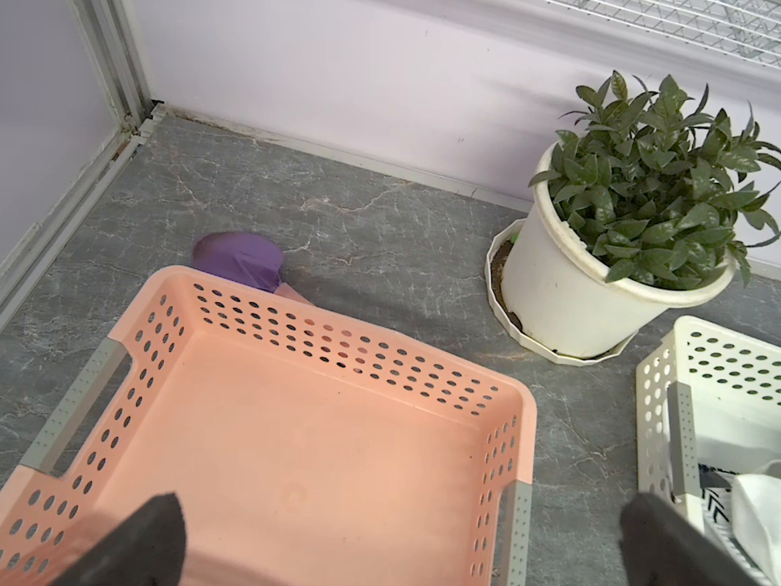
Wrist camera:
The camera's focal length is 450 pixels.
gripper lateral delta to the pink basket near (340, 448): 0.042 m left
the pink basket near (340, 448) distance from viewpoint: 0.367 m
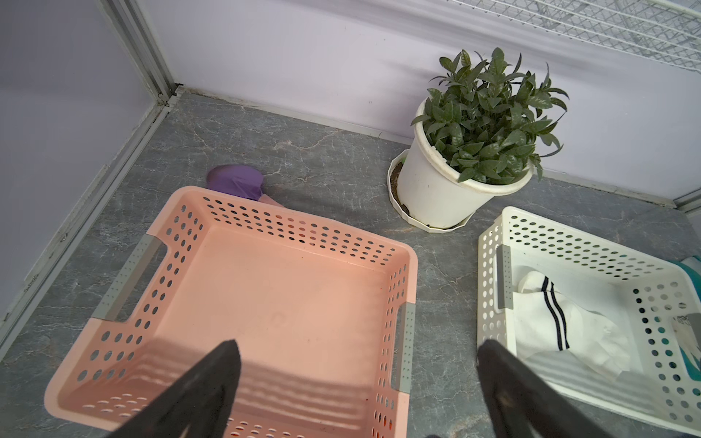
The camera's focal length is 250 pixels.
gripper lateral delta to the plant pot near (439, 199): 0.121 m right
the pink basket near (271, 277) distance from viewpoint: 0.338 m
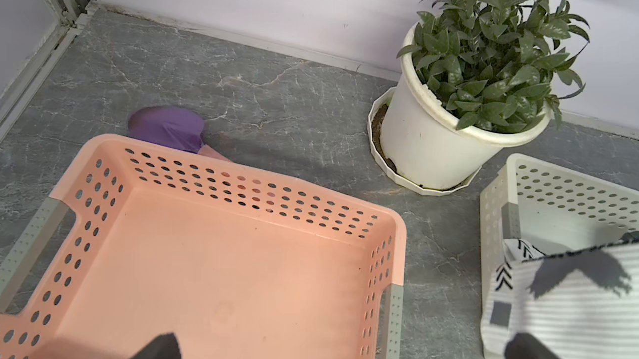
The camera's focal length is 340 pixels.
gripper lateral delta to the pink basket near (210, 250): 0.131 m left
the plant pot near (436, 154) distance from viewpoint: 0.368 m
